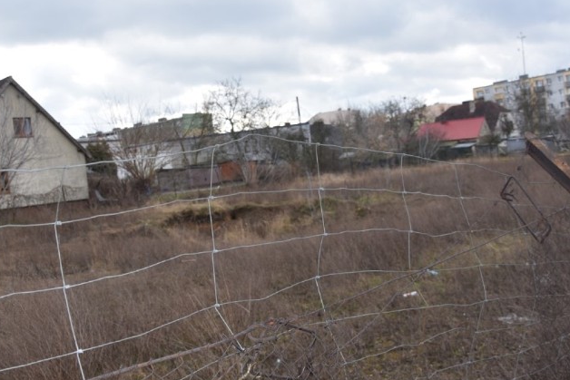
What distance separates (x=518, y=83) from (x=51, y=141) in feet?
139

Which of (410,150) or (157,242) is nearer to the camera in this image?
(157,242)

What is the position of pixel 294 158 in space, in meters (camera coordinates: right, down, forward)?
(0.42, -1.41, 25.29)

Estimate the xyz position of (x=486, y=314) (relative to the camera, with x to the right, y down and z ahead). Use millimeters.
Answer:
(1764, 1092, 5047)

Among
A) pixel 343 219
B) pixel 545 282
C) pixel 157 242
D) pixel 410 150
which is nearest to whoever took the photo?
pixel 545 282

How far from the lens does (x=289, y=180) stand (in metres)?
20.3

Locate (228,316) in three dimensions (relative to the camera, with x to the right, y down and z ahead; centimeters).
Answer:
(-45, 101, 455)

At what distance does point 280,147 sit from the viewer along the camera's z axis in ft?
81.9

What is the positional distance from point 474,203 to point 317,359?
7719mm

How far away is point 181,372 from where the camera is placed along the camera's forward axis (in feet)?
12.5

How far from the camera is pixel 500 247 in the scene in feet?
24.2

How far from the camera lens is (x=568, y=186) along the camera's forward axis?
8.51 feet

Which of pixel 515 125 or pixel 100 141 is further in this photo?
pixel 515 125

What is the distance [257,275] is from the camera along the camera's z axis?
6.18 metres

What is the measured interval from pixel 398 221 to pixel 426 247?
4.56 ft

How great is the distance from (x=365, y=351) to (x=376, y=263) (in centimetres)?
253

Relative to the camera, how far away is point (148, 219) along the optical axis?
1561 centimetres

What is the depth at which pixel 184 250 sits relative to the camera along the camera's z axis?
9736mm

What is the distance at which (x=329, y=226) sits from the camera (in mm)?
11760

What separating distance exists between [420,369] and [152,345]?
1954 mm

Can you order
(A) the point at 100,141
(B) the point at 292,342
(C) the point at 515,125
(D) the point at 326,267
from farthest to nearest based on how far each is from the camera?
(C) the point at 515,125 > (A) the point at 100,141 > (D) the point at 326,267 > (B) the point at 292,342

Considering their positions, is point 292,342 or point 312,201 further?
point 312,201

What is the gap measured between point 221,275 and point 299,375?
3977 millimetres
